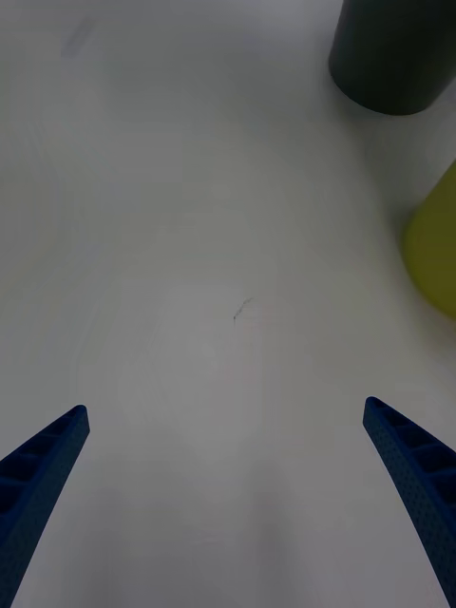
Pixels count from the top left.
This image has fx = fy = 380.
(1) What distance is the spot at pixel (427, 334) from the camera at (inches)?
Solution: 14.7 in
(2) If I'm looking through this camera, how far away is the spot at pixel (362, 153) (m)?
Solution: 0.458 m
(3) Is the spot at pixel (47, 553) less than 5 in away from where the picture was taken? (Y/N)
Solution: N
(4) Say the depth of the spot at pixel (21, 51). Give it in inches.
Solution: 17.5 in
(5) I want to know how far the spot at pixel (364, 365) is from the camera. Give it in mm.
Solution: 351 mm
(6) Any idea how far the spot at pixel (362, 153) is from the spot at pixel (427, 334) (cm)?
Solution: 23.6 cm
